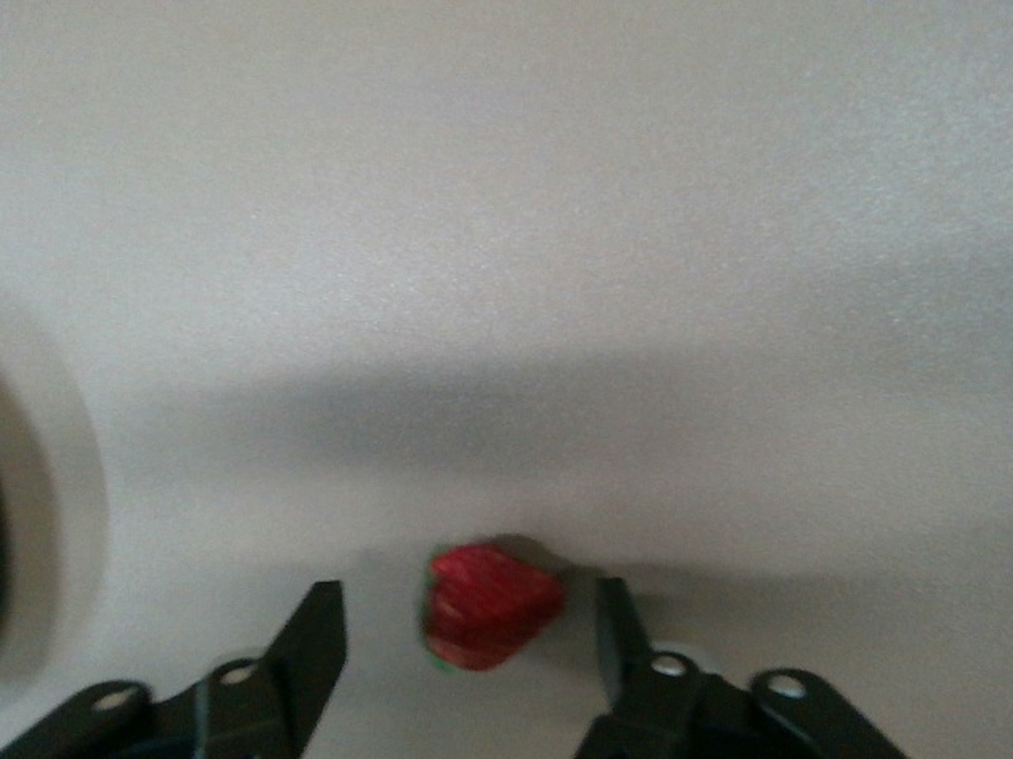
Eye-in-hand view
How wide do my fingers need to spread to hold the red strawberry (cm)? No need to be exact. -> Something like 3 cm.
